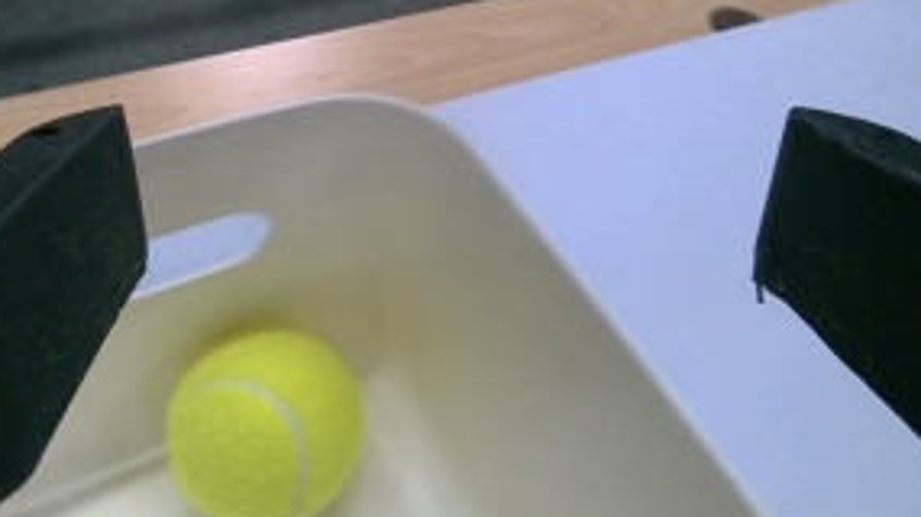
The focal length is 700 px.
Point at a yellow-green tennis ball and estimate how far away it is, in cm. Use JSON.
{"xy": [266, 402], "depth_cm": 22.0}
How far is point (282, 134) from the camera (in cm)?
19.0
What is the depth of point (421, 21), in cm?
48.1
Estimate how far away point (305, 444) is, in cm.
22.0
